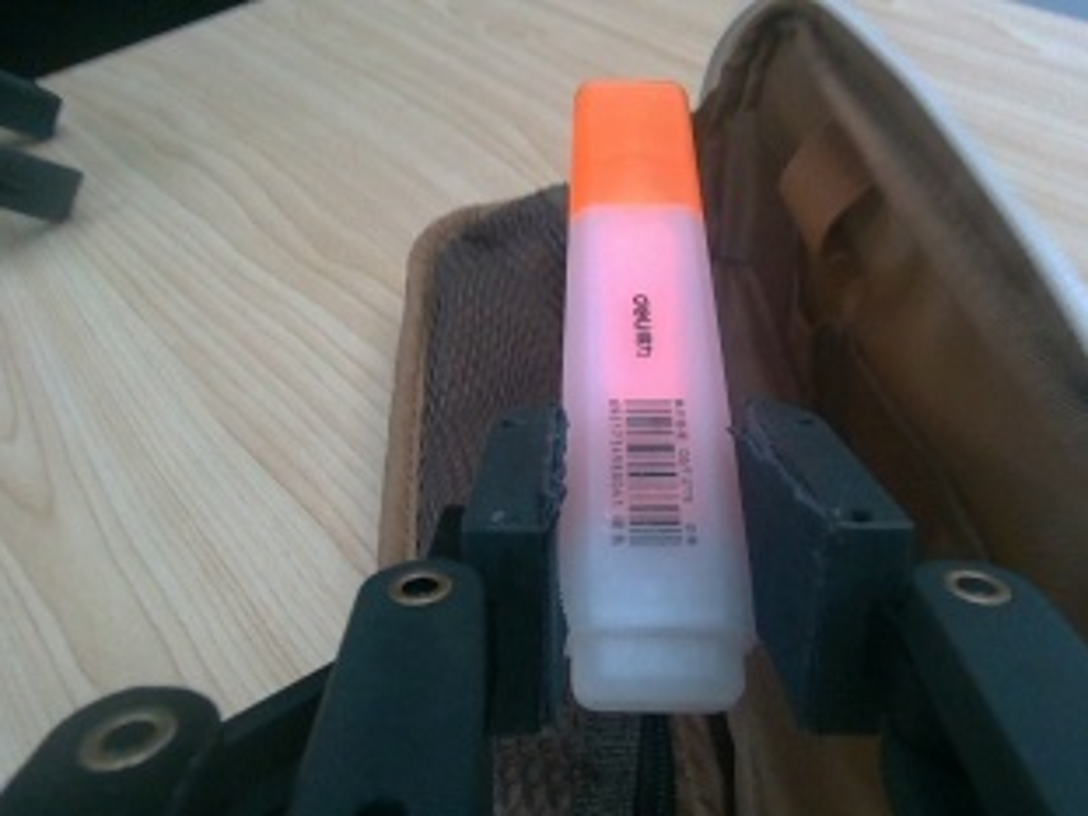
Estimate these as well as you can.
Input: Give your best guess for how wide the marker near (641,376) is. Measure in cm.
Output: 2.2
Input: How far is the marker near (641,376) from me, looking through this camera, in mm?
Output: 99
